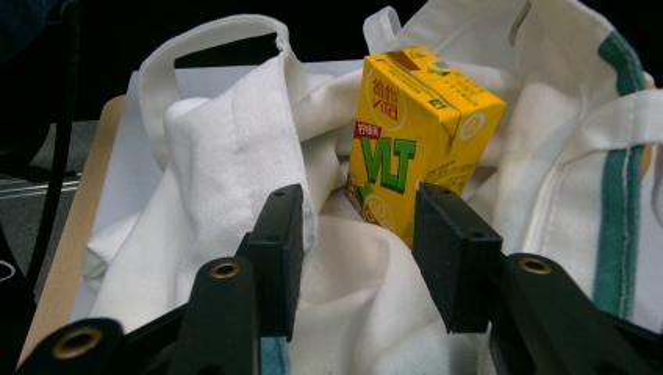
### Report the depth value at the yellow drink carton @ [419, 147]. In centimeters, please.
Approximately 16.1 cm.

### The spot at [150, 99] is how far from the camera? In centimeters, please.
Approximately 18.7 cm.

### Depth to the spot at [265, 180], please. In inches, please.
Approximately 4.3 in.

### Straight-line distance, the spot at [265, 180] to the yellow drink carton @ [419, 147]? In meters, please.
Approximately 0.084 m.

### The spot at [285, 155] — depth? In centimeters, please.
Approximately 11.1 cm.

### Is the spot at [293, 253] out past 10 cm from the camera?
No.

